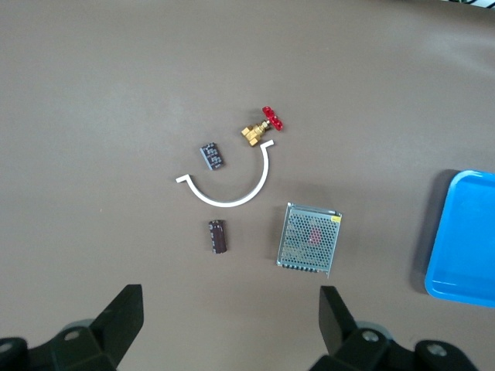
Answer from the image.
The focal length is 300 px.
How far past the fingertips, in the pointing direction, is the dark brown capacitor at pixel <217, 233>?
417 mm
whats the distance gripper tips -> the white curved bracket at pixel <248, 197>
413 mm
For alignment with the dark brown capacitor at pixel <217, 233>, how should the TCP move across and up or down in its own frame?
53 mm to the left; 62 mm down
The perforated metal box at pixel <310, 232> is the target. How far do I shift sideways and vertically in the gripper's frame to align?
125 mm to the right; 56 mm down
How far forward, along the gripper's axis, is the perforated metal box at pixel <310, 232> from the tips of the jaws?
404 mm
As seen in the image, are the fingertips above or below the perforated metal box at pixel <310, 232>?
below
